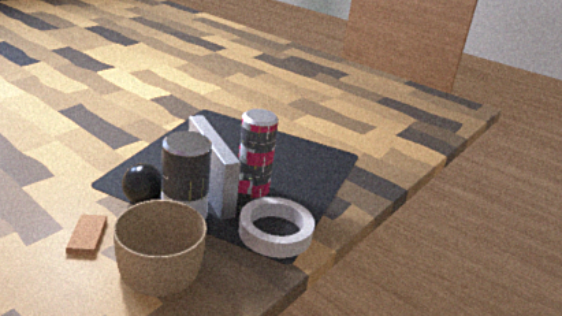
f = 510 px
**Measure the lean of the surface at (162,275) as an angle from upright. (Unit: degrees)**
4°

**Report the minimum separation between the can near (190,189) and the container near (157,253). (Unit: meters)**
0.023 m

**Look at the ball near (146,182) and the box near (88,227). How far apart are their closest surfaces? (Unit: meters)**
0.039 m

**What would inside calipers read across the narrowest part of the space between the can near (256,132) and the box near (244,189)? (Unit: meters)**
0.011 m

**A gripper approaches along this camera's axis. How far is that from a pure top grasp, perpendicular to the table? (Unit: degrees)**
61°

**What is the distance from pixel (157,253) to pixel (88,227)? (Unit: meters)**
0.103 m

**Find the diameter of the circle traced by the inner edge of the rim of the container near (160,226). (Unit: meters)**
0.105 m

